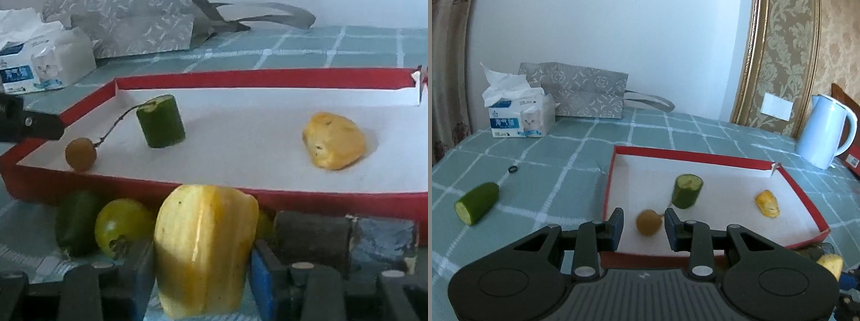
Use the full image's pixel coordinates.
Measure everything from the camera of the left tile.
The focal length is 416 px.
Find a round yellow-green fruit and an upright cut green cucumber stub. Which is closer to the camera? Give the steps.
Round yellow-green fruit: at (122, 224), depth ~ 21.6 cm
Upright cut green cucumber stub: at (161, 122), depth ~ 33.5 cm
Compare the depths: 21.6 < 33.5
Answer: round yellow-green fruit
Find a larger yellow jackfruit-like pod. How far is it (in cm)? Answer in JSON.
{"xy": [205, 249], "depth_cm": 12.1}
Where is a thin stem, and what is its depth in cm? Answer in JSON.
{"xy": [115, 122], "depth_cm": 41.2}
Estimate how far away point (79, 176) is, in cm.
25.6
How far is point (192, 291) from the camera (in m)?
0.120
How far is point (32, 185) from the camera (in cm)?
28.7
